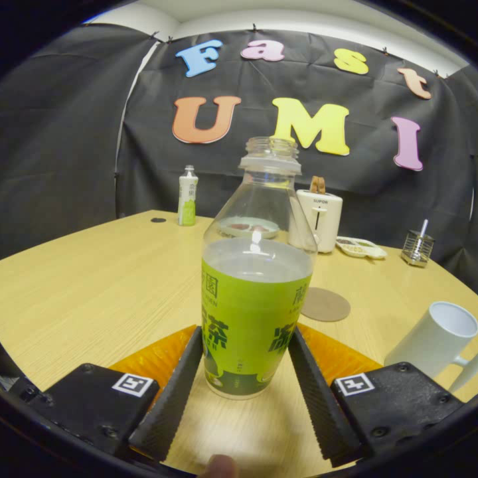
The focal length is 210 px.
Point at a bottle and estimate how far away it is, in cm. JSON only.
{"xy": [258, 253], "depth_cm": 9.4}
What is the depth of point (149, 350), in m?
0.099
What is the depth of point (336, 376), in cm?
7.7
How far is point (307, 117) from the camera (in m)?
0.721
